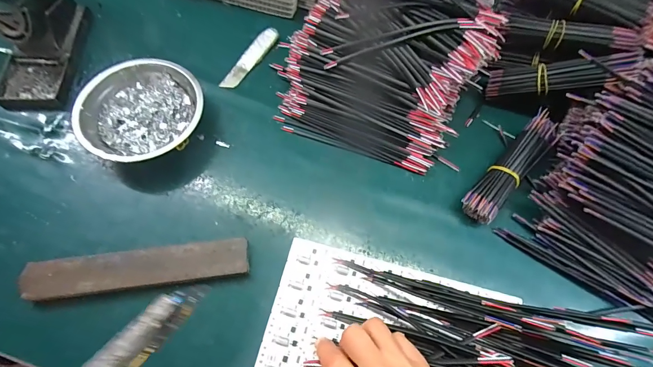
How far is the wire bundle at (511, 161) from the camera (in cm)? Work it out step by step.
Opposite edges: (550, 119), (470, 219)
Real span across the view ≈ 14.2 cm
Span in pixels = √((550 − 470)² + (219 − 119)²) = 128 px
Focal length ≈ 340 px
Distance from the camera = focal length × real span ÷ span in pixels = 340 × 14.2 ÷ 128 = 37.7 cm
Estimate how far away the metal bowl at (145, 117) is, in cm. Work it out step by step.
Opposite edges: (71, 108), (203, 108)
Real span across the view ≈ 14.5 cm
Span in pixels = 203 − 71 = 132 px
Distance from the camera = focal length × real span ÷ span in pixels = 340 × 14.5 ÷ 132 = 37.3 cm
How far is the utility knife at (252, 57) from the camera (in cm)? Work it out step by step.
Opposite edges: (275, 28), (225, 88)
Real span across the view ≈ 9.7 cm
Span in pixels = √((275 − 225)² + (88 − 28)²) = 78 px
Distance from the camera = focal length × real span ÷ span in pixels = 340 × 9.7 ÷ 78 = 42.3 cm
